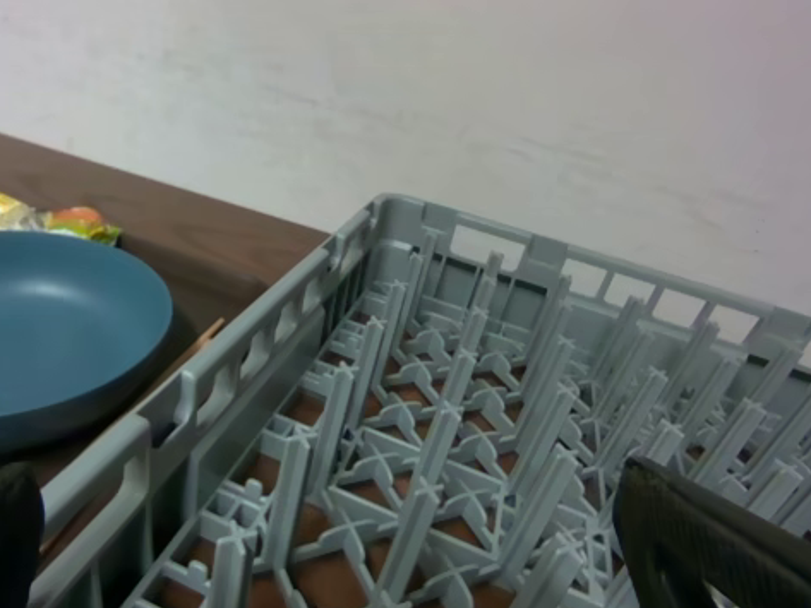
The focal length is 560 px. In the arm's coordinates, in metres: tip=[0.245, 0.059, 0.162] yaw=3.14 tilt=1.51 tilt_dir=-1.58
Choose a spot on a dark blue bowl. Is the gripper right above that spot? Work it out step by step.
Dark blue bowl: pixel (42, 307)
Going straight down, the gripper lands: below the image
Offset right in the image ≈ -0.191 m
Offset up in the image ≈ 0.286 m
Image right, in the arm's axes = (cos(yaw), sin(yaw)) = (cos(3.14), sin(3.14)) = (-1.000, 0.002)
Image up, in the arm's axes = (-sin(yaw), cos(yaw)) = (-0.002, -1.000)
Move = offset right · image right + offset up · image up = -0.191 · (-1.000, 0.002) + 0.286 · (-0.002, -1.000) = (0.190, -0.286) m
New position = tip + move = (0.245, 0.059) + (0.190, -0.286) = (0.435, -0.227) m
Distance to move = √(0.190² + (-0.286)²) = 0.343 m
Lined up (within 0.02 m)? 0.343 ≥ 0.02, so no
